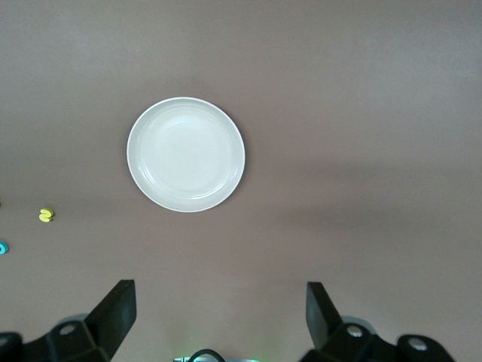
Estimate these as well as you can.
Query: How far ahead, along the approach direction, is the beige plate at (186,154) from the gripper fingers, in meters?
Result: 0.36 m.
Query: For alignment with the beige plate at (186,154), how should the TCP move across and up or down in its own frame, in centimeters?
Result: Left 9 cm and up 7 cm.
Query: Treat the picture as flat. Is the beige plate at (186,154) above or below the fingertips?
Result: Above.
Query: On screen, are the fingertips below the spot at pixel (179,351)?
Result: No.
